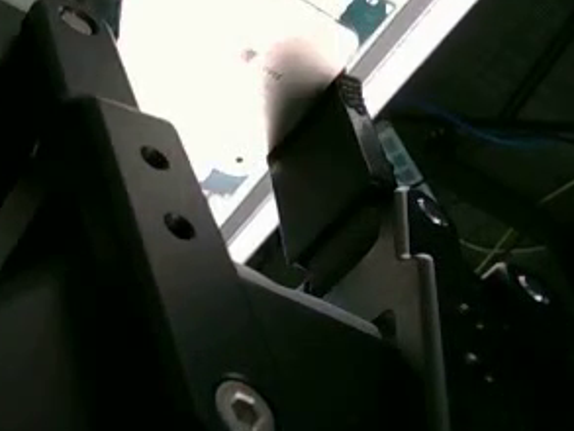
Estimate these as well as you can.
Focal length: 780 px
### Quick one: depth of the chip near x=245, y=16?
14.0 centimeters.

### How much distance separates the camera from the surface at x=288, y=306?
9.7 centimeters.

### I'd like the distance from the camera to the surface at x=367, y=406.
9.1 centimeters.

### Q: distance between the surface at x=367, y=406 and the chip near x=245, y=16?
7.7 centimeters.

### What is the true 3D distance from the surface at x=187, y=220 to the surface at x=230, y=104?
7.1 centimeters.

### Let me know whether the surface at x=155, y=95 is farther from the camera than 28 centimeters.
No.

